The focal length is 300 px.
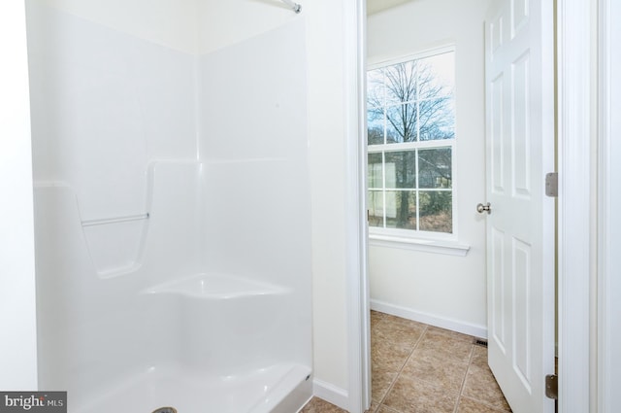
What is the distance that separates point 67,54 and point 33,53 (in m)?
0.13

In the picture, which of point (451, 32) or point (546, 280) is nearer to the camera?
point (546, 280)

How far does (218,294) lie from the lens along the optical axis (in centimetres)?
167

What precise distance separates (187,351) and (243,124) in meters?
1.33

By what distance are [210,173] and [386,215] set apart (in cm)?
153

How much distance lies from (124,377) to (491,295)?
198cm

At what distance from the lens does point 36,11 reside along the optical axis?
126 centimetres

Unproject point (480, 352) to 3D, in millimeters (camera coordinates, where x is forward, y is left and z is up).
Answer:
(1929, -1091, -932)

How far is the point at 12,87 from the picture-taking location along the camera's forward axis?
2.36 ft

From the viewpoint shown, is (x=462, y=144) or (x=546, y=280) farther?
(x=462, y=144)

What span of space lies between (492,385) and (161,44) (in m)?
2.65

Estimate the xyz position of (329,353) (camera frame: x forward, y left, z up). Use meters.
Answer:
(1.49, -0.09, -0.73)

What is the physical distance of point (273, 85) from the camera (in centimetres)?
165

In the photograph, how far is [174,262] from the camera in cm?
182

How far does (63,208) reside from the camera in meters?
1.34

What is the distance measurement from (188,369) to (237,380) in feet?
0.96

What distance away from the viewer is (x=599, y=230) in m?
0.92

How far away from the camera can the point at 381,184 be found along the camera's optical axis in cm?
266

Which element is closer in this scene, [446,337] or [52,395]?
[52,395]

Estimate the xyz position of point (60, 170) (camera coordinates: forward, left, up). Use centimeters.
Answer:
(134, 111, 16)

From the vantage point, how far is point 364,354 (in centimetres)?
143

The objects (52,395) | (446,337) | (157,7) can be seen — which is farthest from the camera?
(446,337)

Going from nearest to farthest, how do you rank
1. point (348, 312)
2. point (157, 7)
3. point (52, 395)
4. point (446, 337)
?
point (52, 395)
point (348, 312)
point (157, 7)
point (446, 337)
